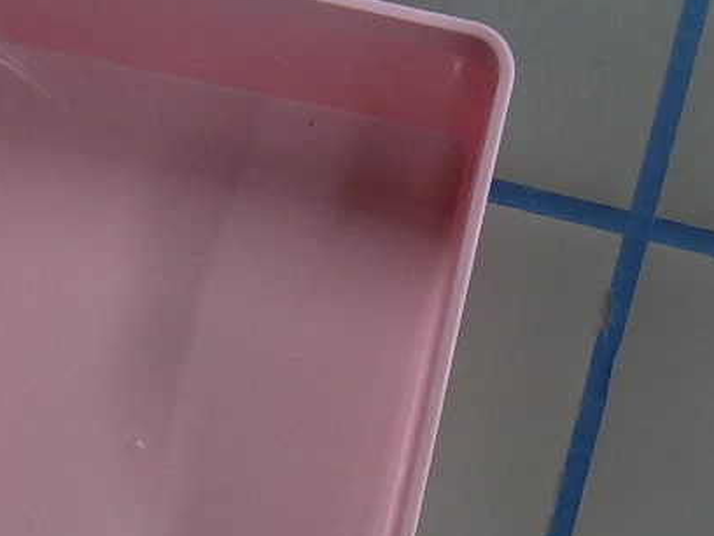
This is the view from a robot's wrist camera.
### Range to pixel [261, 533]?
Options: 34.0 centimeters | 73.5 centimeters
34.0 centimeters

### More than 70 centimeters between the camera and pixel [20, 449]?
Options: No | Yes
No

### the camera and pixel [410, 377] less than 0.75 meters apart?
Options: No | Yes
Yes

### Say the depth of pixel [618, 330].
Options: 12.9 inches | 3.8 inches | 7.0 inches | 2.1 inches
12.9 inches

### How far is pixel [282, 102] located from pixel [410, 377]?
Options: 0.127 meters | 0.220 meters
0.127 meters

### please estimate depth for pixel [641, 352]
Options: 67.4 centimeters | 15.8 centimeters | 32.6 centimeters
32.6 centimeters

